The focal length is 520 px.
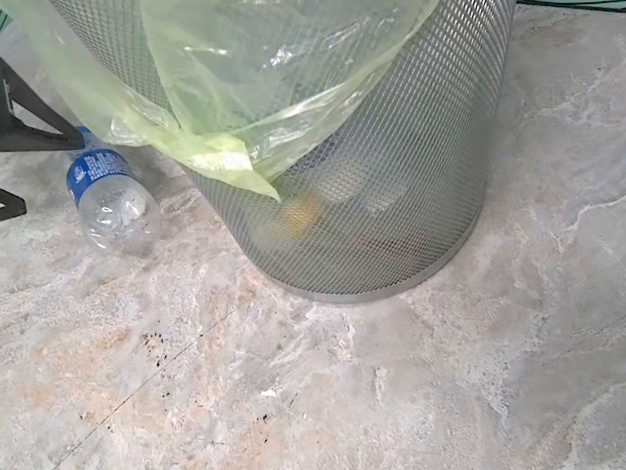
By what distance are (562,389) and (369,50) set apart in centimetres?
24.6

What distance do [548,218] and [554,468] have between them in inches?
6.62

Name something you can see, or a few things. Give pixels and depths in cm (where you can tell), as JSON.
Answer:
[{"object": "clear plastic bottle", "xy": [111, 191]}, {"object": "bin", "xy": [402, 116], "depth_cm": 23.7}]

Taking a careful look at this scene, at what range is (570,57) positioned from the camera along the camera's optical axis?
0.47 metres

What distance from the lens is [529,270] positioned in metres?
0.37

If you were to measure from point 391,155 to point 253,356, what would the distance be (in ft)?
0.65

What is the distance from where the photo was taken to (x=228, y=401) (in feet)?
1.22

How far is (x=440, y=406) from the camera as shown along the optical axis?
337 millimetres

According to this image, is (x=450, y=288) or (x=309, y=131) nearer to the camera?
(x=309, y=131)

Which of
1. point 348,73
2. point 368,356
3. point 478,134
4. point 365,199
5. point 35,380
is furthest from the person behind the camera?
point 35,380

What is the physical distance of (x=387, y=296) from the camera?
1.261 feet

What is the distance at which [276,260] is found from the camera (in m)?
0.35

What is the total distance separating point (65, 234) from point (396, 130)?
0.38 metres

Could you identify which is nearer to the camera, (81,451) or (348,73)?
(348,73)

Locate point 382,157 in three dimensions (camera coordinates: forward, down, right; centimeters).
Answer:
(25.5, -3.5, 3.5)

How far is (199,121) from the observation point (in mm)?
214

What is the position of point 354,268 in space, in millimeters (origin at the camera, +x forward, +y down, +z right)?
(346, 21, 29)

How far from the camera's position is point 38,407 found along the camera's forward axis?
1.335 ft
